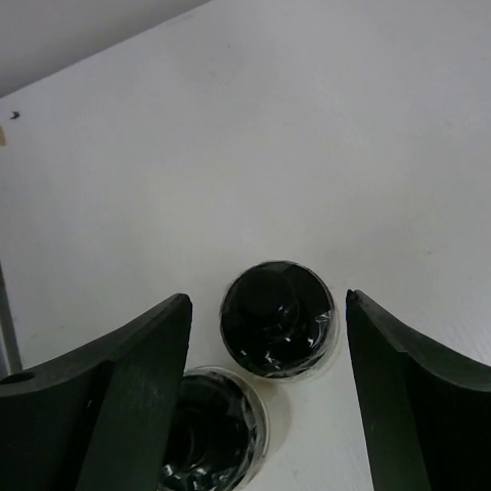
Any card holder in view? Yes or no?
No

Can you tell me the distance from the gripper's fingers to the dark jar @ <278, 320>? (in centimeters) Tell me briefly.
Estimated at 2 cm.

